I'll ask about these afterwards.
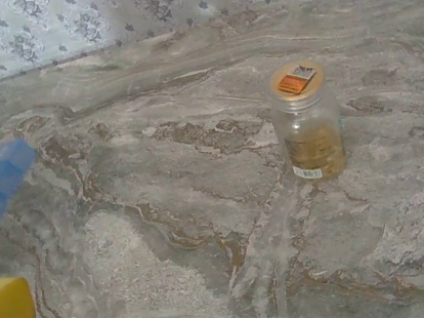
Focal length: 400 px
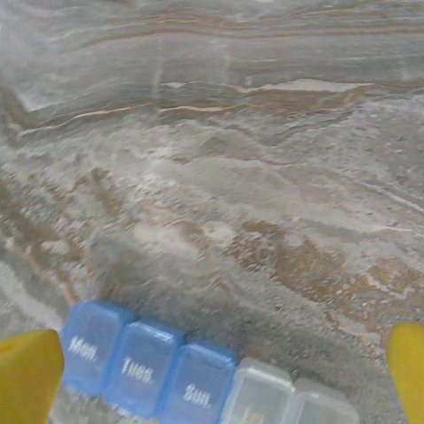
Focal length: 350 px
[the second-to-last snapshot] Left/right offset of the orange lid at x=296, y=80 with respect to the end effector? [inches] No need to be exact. 2 in to the right
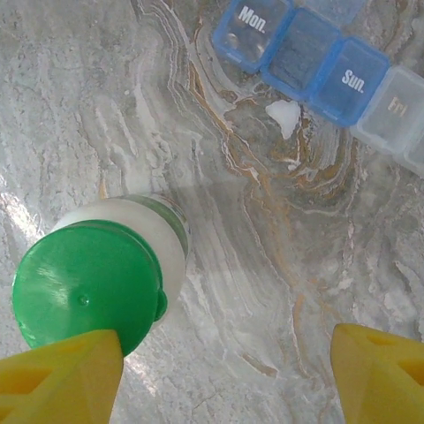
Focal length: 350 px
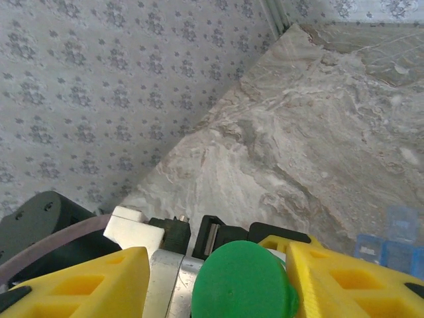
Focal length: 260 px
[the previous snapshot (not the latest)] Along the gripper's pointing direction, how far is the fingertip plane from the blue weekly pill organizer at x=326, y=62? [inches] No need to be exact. 5 in
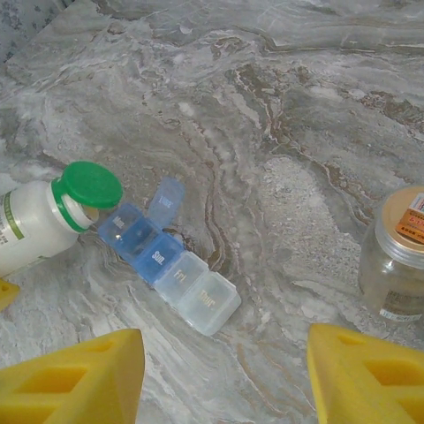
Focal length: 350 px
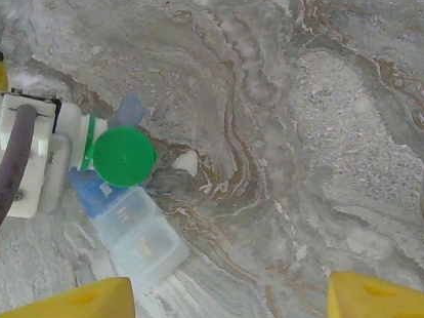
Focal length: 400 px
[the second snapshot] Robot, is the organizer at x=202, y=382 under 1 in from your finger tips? nope
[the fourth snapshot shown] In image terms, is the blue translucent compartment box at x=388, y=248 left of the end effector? nope
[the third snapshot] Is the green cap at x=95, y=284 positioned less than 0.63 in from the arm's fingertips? nope
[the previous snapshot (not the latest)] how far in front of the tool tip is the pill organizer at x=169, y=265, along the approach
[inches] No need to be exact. 6 in
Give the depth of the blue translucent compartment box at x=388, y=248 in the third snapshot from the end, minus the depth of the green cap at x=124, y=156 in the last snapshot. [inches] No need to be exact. 2 in
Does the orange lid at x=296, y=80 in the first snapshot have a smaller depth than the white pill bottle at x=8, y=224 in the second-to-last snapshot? nope
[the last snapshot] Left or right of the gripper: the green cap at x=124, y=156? left
